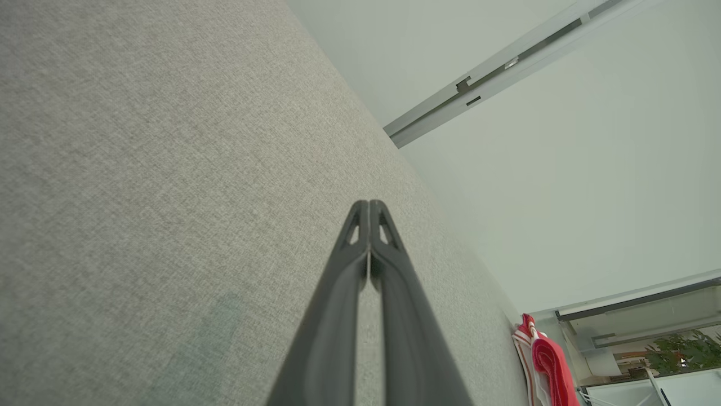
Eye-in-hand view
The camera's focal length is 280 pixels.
Prompt: Less than 19 centimetres between the lens and point (484, 289)? True or false?
Response: False

Prompt: depth of point (95, 50)
I need it in cm.
Response: 14

Prompt: Which sits further from the lens, point (290, 248) or point (519, 304)?
Response: point (519, 304)

Prompt: From this vantage point, how far off is point (490, 326) in cm?
Response: 41

